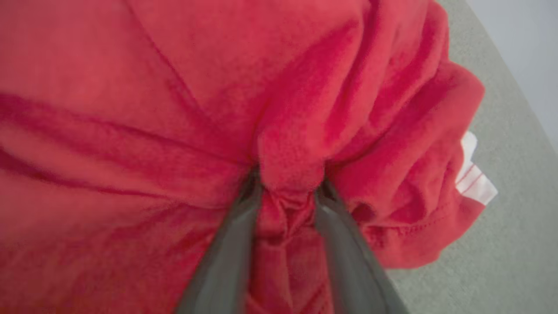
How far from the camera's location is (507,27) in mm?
123

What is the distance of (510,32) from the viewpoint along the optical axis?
0.12 metres

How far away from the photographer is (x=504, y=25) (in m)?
0.12

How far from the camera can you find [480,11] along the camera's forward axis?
0.12m

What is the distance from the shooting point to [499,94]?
108mm

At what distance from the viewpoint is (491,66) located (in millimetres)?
110

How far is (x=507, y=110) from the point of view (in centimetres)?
10.8
